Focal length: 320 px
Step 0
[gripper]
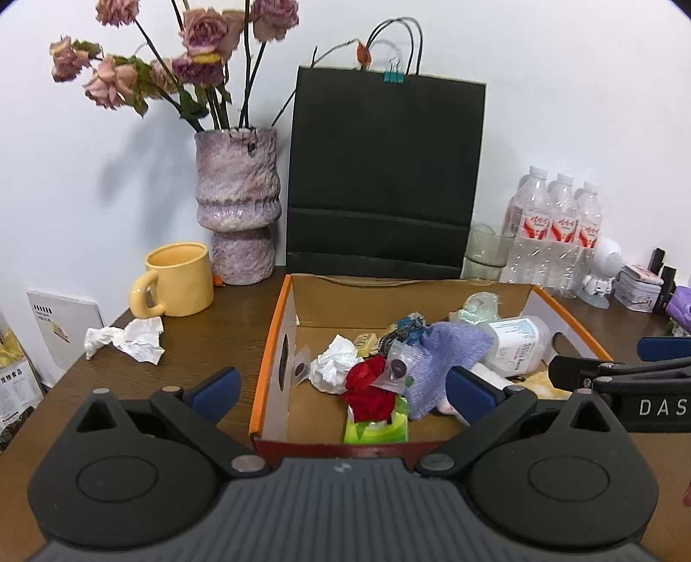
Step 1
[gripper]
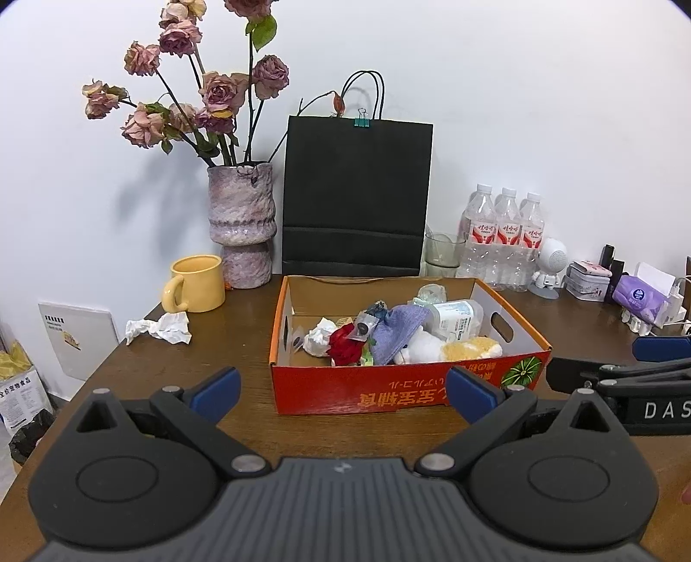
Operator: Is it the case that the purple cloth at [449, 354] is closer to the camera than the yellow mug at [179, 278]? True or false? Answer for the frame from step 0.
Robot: True.
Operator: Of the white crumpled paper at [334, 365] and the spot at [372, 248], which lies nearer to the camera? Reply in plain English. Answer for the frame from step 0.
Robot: The white crumpled paper at [334, 365] sits closer.
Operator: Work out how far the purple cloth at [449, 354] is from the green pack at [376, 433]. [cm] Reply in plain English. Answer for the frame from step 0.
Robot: Straight line: 10.1 cm.
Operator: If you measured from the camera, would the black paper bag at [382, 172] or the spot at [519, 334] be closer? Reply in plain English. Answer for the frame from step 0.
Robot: The spot at [519, 334] is closer to the camera.
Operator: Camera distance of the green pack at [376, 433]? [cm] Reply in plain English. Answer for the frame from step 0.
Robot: Looks like 22.3 cm.
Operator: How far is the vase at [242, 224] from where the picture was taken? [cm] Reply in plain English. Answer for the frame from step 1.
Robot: The vase at [242, 224] sits about 54.8 cm away.
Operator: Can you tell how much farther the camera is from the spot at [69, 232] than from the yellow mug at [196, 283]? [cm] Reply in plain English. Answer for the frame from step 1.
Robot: Around 18.0 cm deeper.
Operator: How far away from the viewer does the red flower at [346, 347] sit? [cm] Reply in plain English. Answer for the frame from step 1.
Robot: Estimated at 35.6 cm.
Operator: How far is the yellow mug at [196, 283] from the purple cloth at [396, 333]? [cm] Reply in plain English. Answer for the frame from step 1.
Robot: They're about 32.9 cm apart.
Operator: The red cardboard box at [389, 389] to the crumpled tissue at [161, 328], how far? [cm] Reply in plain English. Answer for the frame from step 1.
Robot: Roughly 35.2 cm in a straight line.
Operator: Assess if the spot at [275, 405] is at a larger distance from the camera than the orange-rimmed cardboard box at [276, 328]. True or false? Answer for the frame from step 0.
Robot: False.
